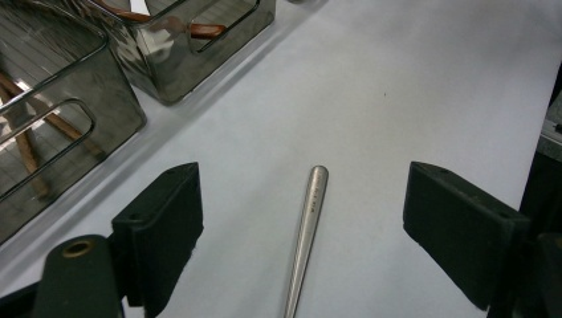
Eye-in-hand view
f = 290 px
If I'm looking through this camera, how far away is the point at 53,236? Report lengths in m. It's 0.180 m away.
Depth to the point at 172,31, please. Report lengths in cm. Around 18.7 cm.
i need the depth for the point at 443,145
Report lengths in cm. I'd say 23.5 cm.
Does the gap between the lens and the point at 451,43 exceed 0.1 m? yes
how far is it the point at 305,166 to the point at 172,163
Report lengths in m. They're about 0.098 m apart.
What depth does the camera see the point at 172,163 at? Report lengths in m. 0.210 m, roughly.
